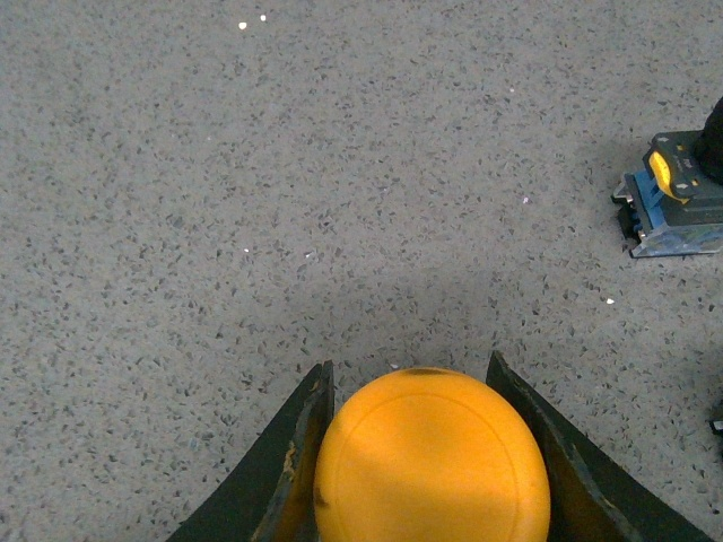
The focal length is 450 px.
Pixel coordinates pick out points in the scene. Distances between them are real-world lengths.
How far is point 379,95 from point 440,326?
0.116 meters

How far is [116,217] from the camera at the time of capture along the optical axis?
188mm

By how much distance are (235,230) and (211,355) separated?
0.169 feet

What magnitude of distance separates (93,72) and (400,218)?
176 millimetres

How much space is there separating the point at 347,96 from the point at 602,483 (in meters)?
0.190

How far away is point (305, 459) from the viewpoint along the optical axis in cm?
7.2

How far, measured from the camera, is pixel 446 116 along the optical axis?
20.3 cm

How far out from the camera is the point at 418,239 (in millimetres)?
177

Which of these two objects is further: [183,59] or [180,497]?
[183,59]

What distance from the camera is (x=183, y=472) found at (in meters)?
0.145

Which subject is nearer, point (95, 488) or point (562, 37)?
point (95, 488)

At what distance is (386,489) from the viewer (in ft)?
0.230

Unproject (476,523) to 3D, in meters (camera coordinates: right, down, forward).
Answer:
(0.017, 0.037, 0.067)

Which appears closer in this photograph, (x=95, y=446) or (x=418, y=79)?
(x=95, y=446)

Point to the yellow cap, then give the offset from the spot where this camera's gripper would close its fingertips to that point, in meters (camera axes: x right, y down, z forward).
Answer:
[432,457], offset (0.002, 0.007, -0.030)

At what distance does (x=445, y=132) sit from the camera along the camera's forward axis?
0.654 ft

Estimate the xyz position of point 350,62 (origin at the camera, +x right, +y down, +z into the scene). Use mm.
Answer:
(-5, -106, 221)

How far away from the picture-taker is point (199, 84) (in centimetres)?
21.9
